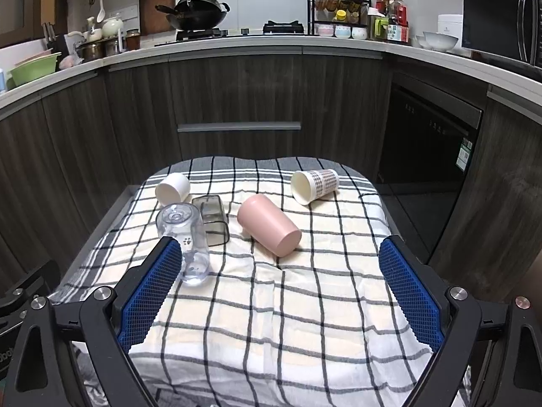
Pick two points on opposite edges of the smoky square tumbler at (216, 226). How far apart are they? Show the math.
Physical size ~ 10.1 cm
Edge pixels: (204, 195), (223, 244)
Apparent size = sqrt((223 - 204)**2 + (244 - 195)**2) = 53 px
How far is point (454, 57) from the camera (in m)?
0.53
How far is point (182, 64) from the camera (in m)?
1.03
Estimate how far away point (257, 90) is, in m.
1.09
